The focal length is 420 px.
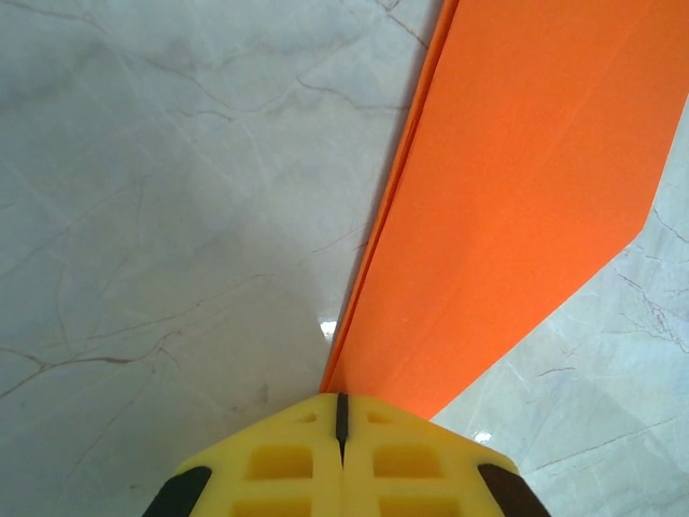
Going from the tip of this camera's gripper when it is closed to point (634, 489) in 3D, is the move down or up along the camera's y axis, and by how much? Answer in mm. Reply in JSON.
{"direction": "down", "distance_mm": 70}

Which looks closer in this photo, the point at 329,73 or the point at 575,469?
the point at 329,73

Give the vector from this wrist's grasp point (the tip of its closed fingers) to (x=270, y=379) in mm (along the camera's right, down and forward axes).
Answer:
(-14, -11, -9)

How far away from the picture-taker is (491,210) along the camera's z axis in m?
0.099

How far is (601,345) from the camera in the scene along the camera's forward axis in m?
0.143

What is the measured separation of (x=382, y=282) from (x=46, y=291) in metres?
0.059

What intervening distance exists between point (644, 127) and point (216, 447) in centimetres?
13.9

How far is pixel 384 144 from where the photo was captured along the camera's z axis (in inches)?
3.25

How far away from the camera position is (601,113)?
0.110 metres

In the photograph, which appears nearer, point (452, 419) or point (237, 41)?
point (237, 41)

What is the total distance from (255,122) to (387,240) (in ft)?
0.115

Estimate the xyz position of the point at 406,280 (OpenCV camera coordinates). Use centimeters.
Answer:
(1.5, 0.4, 9.2)

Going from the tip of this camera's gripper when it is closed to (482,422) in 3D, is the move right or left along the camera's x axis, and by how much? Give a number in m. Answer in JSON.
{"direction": "right", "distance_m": 0.041}

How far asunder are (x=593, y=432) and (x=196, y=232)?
0.164 metres

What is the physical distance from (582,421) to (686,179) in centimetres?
9.1

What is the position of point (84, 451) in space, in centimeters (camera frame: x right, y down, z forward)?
(-4.3, 3.2, 7.0)

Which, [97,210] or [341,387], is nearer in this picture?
[97,210]

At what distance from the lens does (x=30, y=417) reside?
2.56 inches

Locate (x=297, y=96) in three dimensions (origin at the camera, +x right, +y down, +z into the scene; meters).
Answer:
(-0.007, -0.028, 0.072)

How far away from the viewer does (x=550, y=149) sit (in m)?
0.104

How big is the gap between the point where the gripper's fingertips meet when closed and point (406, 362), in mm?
20

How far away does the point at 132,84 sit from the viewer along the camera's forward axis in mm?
60

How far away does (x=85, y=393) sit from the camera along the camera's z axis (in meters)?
0.068

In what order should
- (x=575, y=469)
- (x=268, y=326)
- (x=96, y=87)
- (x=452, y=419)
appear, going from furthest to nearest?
(x=575, y=469) → (x=452, y=419) → (x=268, y=326) → (x=96, y=87)

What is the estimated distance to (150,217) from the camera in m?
0.066

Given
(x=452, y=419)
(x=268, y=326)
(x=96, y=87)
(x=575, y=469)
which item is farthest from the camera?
(x=575, y=469)

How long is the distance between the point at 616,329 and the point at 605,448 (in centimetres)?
5.6
